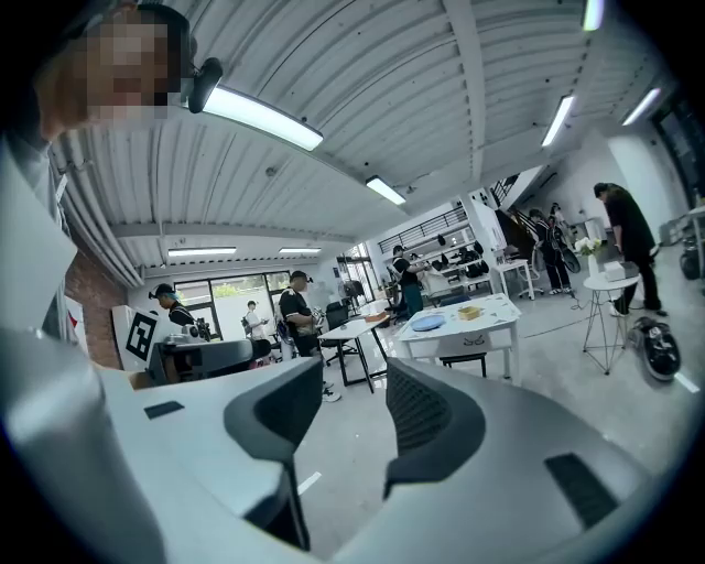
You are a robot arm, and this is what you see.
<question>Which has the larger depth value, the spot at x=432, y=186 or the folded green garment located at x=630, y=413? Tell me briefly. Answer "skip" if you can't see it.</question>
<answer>skip</answer>
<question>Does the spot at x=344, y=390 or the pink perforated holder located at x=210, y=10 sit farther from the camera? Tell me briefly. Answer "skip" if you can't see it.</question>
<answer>skip</answer>
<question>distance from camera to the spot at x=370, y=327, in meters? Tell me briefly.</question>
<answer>Somewhere near 1.79 meters.</answer>
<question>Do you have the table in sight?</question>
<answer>yes</answer>
